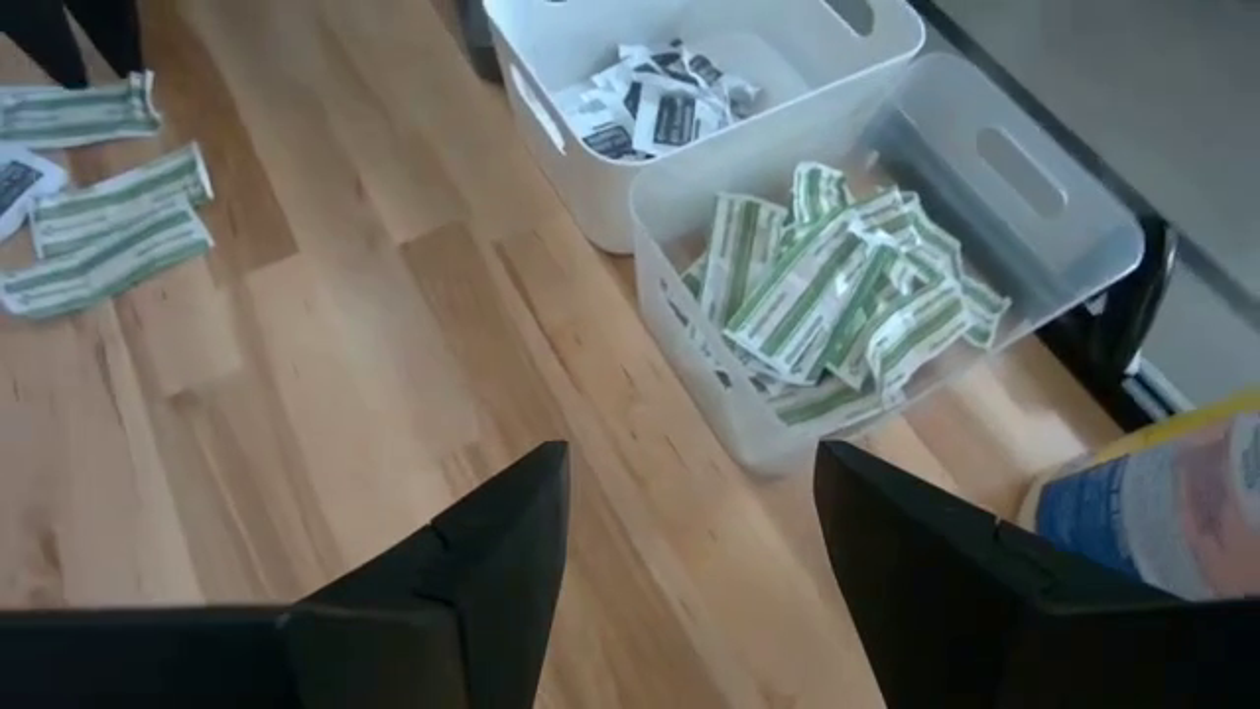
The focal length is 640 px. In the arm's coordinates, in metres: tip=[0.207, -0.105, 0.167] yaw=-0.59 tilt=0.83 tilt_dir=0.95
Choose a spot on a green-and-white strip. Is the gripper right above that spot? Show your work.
Green-and-white strip: pixel (81, 215)
Spot straight below the gripper: (651, 590)
Gap right in the image ≈ -0.294 m
Gap up in the image ≈ 0.176 m
Image right, in the arm's axes = (cos(yaw), sin(yaw)) = (cos(-0.59), sin(-0.59)) = (0.831, -0.556)
Image up, in the arm's axes = (-sin(yaw), cos(yaw)) = (0.556, 0.831)
Move = gap right × image right + gap up × image up = -0.294 × (0.831, -0.556) + 0.176 × (0.556, 0.831) = (-0.146, 0.310) m
Goal = tip + move = (0.207, -0.105) + (-0.146, 0.310) = (0.061, 0.205) m
Length of the move = √((-0.146)² + 0.310²) = 0.343 m
Lined up (within 0.02 m)? 0.343 ≥ 0.02, so no
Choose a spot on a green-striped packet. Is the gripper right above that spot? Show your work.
Green-striped packet: pixel (751, 217)
Spot straight below the gripper: (651, 590)
Gap right in the image ≈ 0.046 m
Gap up in the image ≈ 0.161 m
Image right, in the arm's axes = (cos(yaw), sin(yaw)) = (cos(-0.59), sin(-0.59)) = (0.831, -0.556)
Image up, in the arm's axes = (-sin(yaw), cos(yaw)) = (0.556, 0.831)
Move = gap right × image right + gap up × image up = 0.046 × (0.831, -0.556) + 0.161 × (0.556, 0.831) = (0.128, 0.108) m
Goal = tip + move = (0.207, -0.105) + (0.128, 0.108) = (0.335, 0.003) m
Length of the move = √(0.128² + 0.108²) = 0.167 m
Lined up (within 0.02 m)? 0.167 ≥ 0.02, so no
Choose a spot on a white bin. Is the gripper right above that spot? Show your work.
White bin: pixel (780, 42)
Spot straight below the gripper: (651, 590)
Gap right in the image ≈ 0.084 m
Gap up in the image ≈ 0.326 m
Image right, in the arm's axes = (cos(yaw), sin(yaw)) = (cos(-0.59), sin(-0.59)) = (0.831, -0.556)
Image up, in the arm's axes = (-sin(yaw), cos(yaw)) = (0.556, 0.831)
Move = gap right × image right + gap up × image up = 0.084 × (0.831, -0.556) + 0.326 × (0.556, 0.831) = (0.251, 0.224) m
Goal = tip + move = (0.207, -0.105) + (0.251, 0.224) = (0.458, 0.119) m
Length of the move = √(0.251² + 0.224²) = 0.336 m
Lined up (within 0.02 m)? 0.336 ≥ 0.02, so no
